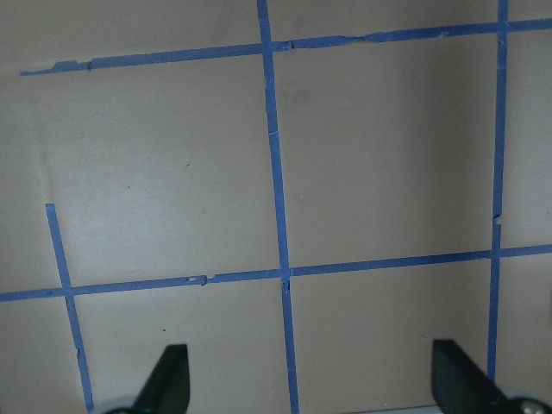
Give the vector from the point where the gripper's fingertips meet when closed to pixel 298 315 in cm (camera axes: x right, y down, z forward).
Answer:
(1.3, 6.8, 30.7)

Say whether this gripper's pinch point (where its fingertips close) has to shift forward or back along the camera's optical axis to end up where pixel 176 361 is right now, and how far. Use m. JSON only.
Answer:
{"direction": "back", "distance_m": 0.029}

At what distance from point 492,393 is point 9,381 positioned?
0.556 meters

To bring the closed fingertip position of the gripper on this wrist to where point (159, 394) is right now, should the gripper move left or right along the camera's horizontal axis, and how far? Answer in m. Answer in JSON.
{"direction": "left", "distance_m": 0.045}

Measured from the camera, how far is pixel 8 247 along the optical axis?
44.3 cm

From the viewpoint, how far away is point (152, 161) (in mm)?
425

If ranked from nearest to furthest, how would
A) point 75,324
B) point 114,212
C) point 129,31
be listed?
point 129,31, point 114,212, point 75,324

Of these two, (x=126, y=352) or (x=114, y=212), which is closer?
(x=114, y=212)

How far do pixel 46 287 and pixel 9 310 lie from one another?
0.053 metres

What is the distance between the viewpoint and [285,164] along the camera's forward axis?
428 millimetres

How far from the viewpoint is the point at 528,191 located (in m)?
0.440

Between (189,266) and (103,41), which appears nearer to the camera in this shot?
(103,41)

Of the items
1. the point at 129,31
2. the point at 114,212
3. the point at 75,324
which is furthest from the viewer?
the point at 75,324

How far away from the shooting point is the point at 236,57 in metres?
0.404

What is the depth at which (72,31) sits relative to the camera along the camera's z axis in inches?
15.57

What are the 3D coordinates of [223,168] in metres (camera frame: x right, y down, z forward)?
(-0.058, -0.041, 0.428)

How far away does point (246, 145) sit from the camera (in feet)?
1.389

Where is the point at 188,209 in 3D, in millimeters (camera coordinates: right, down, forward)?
(-97, 2, 437)

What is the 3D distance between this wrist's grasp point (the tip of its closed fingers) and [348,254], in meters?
0.300

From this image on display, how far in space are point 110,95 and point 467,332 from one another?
48.1 centimetres

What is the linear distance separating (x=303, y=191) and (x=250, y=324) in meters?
0.168

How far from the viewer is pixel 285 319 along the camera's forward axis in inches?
18.43

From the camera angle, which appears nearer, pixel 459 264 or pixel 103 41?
pixel 103 41

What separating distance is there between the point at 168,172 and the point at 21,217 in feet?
0.557

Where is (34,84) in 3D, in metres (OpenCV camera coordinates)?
(-0.248, -0.124, 0.406)

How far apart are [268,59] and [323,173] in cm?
13.0

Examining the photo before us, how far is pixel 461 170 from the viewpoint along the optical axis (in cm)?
43.4
